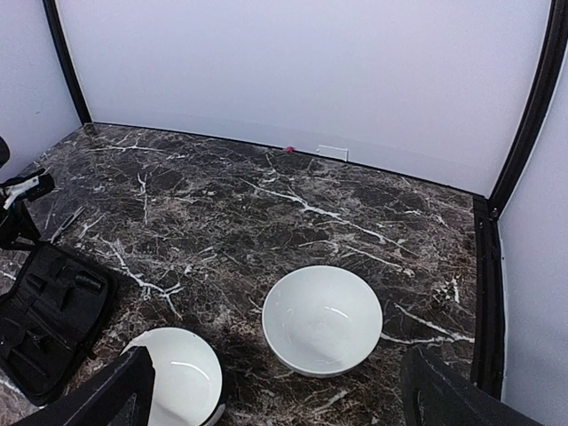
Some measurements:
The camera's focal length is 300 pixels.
Q: The spot at <366, 378> vs the spot at <190, 177>, which is nearer the lens?
A: the spot at <366, 378>
Q: Less than 100 cm between the lens and the spot at <405, 240>?
A: yes
Q: Between the spot at <274, 295> and the spot at <26, 156>, which is further from where the shot was taken?
A: the spot at <26, 156>
Q: what is distance of the spot at <92, 275> to the camera
A: 35.9 cm
Q: How distant is the spot at <366, 378> from the spot at <92, 275>?
A: 36.8 cm
Q: Give the 3D distance separating the spot at <405, 240> and the spot at <236, 151>.
A: 38.2 cm
Q: Camera-to-spot at <236, 151> range?
A: 62.8 cm
